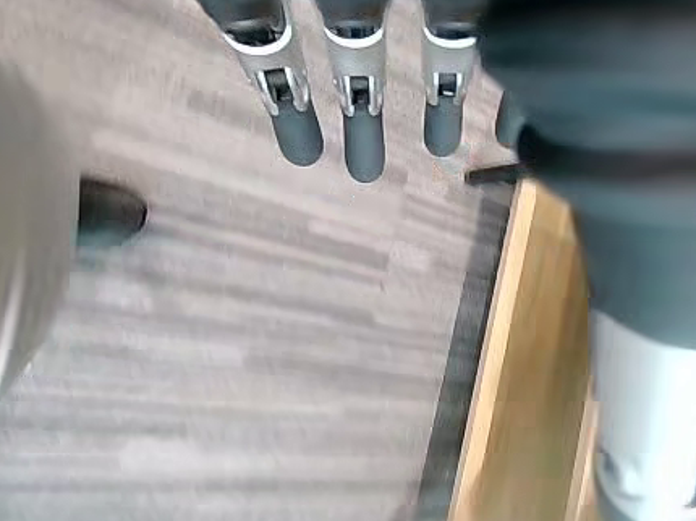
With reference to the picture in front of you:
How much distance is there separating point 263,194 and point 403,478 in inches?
17.48

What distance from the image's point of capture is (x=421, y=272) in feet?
2.300

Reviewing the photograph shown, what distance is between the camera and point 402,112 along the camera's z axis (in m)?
0.670

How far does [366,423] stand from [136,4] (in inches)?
22.37

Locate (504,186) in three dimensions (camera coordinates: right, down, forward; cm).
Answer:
(25.3, -12.0, 76.2)

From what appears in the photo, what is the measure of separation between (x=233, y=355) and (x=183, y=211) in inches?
6.93

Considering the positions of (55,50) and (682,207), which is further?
(55,50)

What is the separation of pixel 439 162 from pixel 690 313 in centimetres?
66.7

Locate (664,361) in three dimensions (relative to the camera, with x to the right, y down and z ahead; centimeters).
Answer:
(4.5, 1.4, 6.6)

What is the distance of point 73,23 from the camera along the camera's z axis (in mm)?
497

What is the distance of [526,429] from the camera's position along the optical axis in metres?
0.641

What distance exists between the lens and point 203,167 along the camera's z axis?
0.561 meters

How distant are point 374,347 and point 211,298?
0.228m

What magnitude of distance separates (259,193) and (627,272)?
1.811 feet

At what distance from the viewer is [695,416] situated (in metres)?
0.067

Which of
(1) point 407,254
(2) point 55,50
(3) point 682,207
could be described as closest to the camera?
(3) point 682,207

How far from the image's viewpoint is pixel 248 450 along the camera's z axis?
0.608 meters

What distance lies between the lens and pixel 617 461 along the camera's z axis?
0.079 metres

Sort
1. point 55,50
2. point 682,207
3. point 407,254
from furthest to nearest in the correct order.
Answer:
point 407,254
point 55,50
point 682,207

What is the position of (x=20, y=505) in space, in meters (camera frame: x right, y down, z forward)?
(-0.313, 0.234, 0.514)

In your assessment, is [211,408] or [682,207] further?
[211,408]

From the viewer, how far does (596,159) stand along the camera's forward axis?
2.28 inches

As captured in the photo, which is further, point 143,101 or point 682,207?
point 143,101
